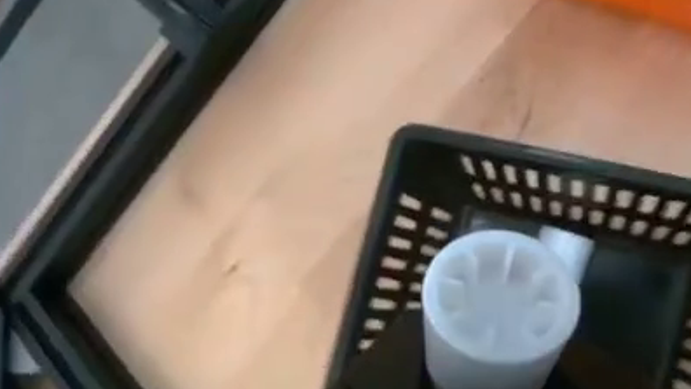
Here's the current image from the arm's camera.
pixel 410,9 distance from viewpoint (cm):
24.1
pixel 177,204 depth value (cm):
27.5
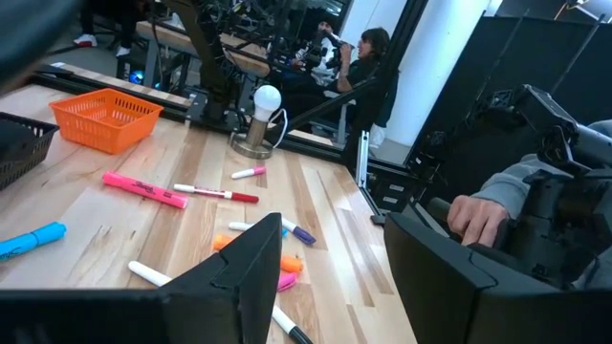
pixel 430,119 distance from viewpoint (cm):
312.8
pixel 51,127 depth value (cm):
41.9
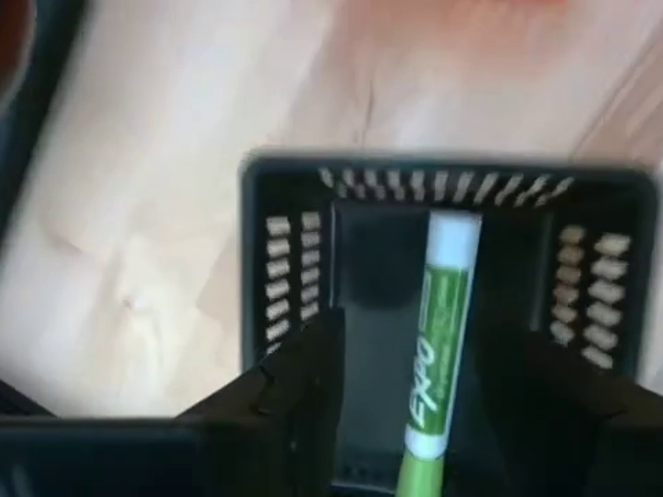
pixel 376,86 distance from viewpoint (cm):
17.1
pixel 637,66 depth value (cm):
14.7
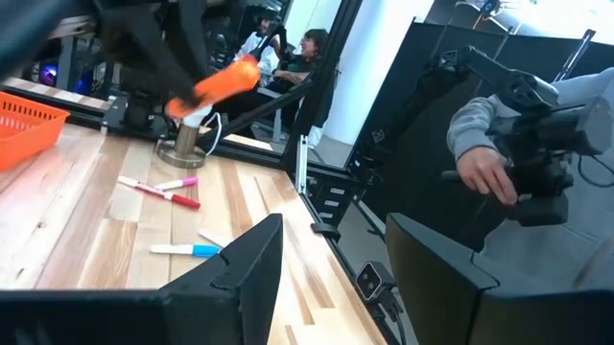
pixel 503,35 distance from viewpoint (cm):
209.9
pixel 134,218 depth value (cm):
43.8
